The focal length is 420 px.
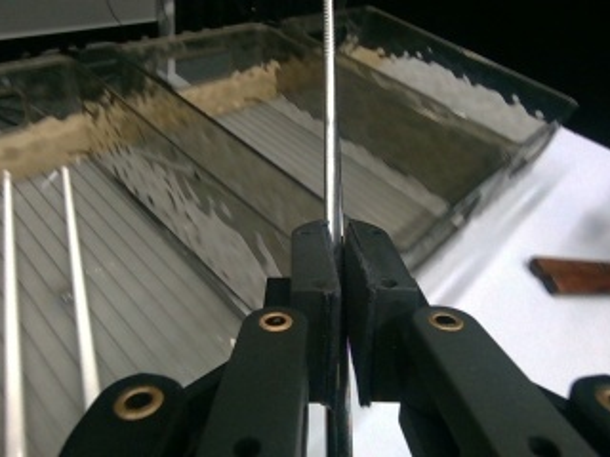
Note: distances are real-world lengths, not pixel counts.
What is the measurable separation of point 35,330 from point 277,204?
0.146 meters

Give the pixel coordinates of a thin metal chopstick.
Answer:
[330,115]

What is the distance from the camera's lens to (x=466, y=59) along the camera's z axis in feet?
1.482

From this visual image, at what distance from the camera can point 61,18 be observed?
142.6 cm

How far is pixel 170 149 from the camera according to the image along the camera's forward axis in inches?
9.19

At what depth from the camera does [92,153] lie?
0.317m

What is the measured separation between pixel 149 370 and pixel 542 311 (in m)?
0.267

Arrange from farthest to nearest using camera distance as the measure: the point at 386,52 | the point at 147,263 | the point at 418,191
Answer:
the point at 386,52 → the point at 418,191 → the point at 147,263

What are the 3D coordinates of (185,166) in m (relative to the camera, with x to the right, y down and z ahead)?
(-0.066, -0.034, 0.229)

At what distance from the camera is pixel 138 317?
0.756ft

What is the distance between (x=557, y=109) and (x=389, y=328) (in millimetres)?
429

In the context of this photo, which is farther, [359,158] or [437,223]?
[359,158]

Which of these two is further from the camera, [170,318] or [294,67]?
[294,67]

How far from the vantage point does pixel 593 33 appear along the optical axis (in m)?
0.714

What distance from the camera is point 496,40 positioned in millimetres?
945

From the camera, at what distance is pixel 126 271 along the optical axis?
0.823 feet

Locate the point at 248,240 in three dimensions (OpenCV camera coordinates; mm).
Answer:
(-30, 7, 217)

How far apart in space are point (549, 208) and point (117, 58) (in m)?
0.399
